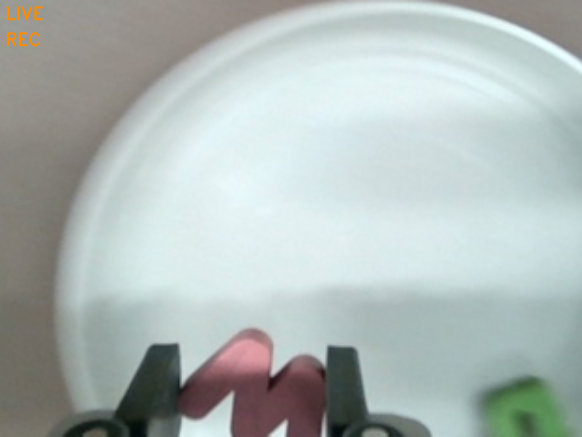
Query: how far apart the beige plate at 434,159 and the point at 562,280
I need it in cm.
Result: Close to 5.9 cm.
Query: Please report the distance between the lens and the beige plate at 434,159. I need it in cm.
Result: The beige plate at 434,159 sits about 21.5 cm away.
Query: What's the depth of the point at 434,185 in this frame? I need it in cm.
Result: It's 21.8 cm away.
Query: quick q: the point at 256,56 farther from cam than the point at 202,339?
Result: no
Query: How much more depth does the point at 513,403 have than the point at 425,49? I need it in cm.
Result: Just about 3.5 cm.
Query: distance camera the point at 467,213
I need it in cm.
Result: Close to 21.9 cm.
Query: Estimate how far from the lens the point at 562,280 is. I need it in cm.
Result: 22.2 cm or so.
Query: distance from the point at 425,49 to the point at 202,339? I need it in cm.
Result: Best guess: 12.1 cm.
